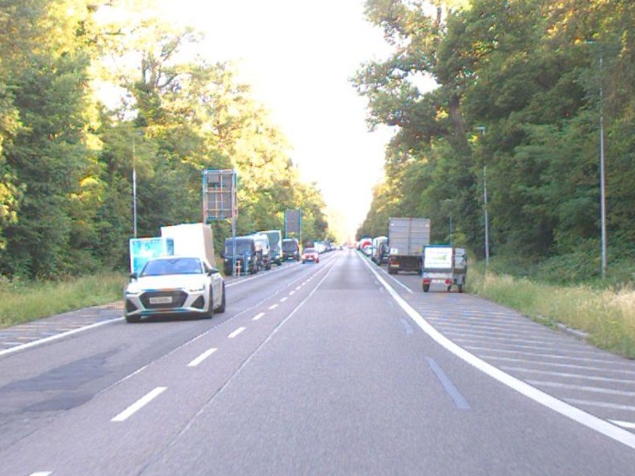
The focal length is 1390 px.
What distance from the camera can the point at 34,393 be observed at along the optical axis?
50.9ft

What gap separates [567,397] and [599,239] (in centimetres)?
4173

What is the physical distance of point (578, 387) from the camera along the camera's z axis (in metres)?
15.5

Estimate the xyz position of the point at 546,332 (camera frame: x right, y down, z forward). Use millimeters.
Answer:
(4446, 1741, 26688)

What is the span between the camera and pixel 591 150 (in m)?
54.2

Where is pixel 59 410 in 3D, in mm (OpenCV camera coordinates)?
(-2511, 1604, 13673)

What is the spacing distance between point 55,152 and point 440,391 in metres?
47.1

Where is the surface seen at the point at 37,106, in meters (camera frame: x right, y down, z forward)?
(-12.45, -5.61, 62.41)

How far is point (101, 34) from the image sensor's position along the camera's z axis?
75248mm

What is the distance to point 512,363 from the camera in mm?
18790

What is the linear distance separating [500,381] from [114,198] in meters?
63.5

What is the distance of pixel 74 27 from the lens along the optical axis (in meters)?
67.0

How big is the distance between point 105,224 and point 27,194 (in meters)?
9.48

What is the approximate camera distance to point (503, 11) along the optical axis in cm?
6659

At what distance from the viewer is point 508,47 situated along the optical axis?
66519 millimetres

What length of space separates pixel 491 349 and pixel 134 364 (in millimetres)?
5852

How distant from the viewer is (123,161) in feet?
246
